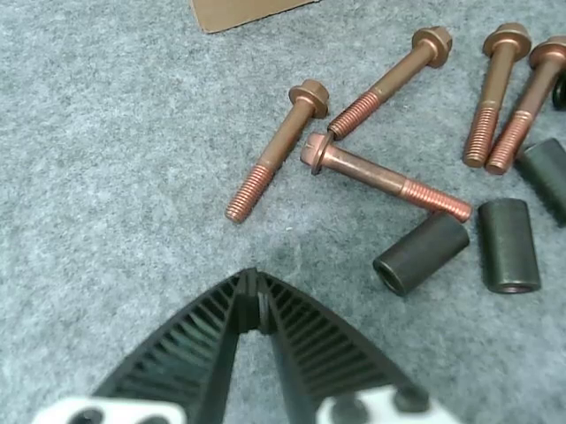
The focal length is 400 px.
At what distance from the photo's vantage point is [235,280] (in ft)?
0.41

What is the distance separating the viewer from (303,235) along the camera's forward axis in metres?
0.17

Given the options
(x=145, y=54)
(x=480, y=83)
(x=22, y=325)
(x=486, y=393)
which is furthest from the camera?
(x=145, y=54)

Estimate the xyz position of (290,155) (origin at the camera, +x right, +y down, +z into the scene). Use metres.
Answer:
(0.004, -0.027, 0.188)

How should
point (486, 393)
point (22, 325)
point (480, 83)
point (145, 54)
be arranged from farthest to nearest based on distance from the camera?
1. point (145, 54)
2. point (480, 83)
3. point (22, 325)
4. point (486, 393)

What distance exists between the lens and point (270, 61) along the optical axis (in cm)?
21.1

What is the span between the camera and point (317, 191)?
0.18 metres

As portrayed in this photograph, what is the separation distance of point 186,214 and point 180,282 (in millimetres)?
31

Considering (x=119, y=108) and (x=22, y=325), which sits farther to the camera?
(x=119, y=108)

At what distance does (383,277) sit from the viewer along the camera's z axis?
158mm

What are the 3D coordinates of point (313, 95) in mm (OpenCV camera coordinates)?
(14, -53, 183)

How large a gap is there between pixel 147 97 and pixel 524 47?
187mm

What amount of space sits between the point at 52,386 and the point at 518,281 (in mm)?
179

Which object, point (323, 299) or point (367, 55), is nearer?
point (323, 299)

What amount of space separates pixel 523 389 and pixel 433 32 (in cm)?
15.7

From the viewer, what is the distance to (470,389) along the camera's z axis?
5.73 inches

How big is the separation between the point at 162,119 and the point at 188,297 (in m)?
0.09

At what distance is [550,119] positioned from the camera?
0.19 meters

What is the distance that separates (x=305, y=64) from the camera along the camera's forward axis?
20.9cm

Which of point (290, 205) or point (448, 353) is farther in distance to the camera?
point (290, 205)

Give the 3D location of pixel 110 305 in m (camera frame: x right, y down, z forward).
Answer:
(-0.071, 0.039, 0.166)

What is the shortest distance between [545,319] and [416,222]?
2.35 inches

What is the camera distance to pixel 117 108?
0.21m
